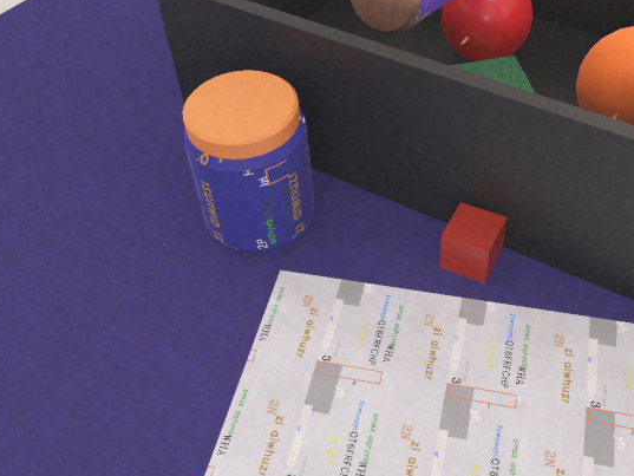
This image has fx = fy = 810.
is the jar at pixel <249, 160> more distant from the lens than point <613, 12>
True or false? -> False.
Tell me how far into the scene the cube at pixel <472, 242> sits, measured from the camera. Reply in plain English. -> The camera's distance to the cube at pixel <472, 242> comes out to 0.496 meters.
I'd like to know the distance between point <266, 203> and the jar at pixel <249, 160>. Reply in plain English. -> The actual distance between point <266, 203> and the jar at pixel <249, 160> is close to 0.035 meters.
does point <502, 92> sit further than 0.9 meters away from the lens
True or false? -> False.
Need depth of point <481, 357> from the camera. Reply in plain English. -> The depth of point <481, 357> is 0.477 meters.
